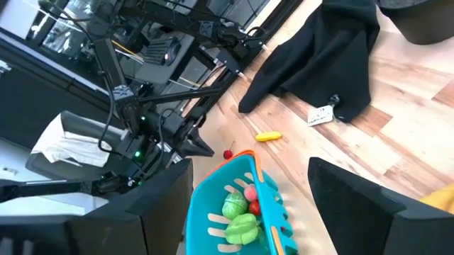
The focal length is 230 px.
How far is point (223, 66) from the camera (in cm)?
81.2
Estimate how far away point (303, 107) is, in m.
0.482
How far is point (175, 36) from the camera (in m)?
1.192
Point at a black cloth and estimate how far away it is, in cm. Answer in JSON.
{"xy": [316, 66], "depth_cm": 46.7}
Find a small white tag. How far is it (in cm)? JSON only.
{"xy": [320, 114], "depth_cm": 43.7}
